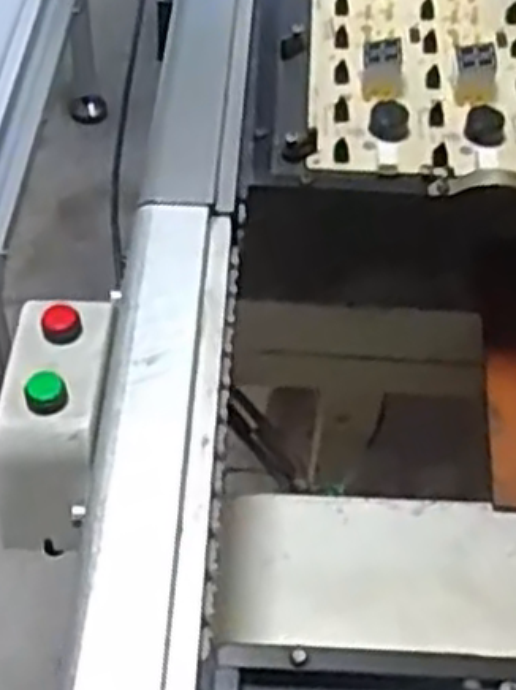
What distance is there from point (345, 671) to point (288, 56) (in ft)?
1.244

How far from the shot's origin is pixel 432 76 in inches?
24.15

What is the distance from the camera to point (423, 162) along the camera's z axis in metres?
0.561

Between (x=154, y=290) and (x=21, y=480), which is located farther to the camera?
(x=154, y=290)

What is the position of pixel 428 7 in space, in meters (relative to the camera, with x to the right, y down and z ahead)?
(0.106, -0.211, 0.660)

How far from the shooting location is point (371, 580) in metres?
0.523

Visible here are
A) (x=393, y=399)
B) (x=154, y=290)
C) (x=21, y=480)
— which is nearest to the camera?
(x=21, y=480)

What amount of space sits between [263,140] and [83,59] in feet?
3.926

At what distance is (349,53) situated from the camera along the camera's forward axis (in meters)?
0.627

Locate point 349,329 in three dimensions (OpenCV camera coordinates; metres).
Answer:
(0.058, -0.009, 0.665)

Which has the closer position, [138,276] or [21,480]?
[21,480]

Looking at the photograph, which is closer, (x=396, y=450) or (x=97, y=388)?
(x=97, y=388)

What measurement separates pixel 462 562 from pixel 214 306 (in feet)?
0.589

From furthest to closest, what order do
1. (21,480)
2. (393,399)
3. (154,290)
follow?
(393,399), (154,290), (21,480)

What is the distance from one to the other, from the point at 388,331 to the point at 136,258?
0.210m

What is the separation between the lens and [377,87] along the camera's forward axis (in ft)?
1.958

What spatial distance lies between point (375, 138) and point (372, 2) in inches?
5.31

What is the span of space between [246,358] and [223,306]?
19.1cm

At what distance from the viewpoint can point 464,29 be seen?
64.9 centimetres

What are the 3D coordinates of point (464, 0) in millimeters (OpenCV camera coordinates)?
(131, -218, 667)

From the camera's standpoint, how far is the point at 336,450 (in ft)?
2.425

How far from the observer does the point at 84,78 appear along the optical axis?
1.675m

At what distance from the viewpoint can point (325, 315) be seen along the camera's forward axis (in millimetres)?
653
